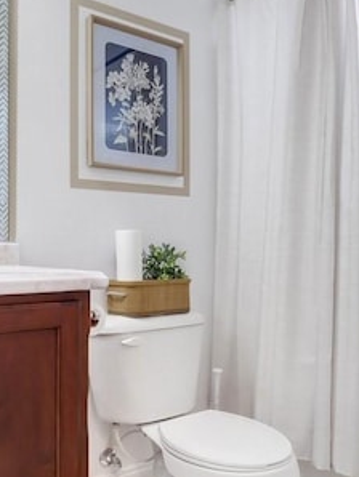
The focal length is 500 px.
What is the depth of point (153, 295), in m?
1.72
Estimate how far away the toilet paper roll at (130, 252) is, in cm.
178.6
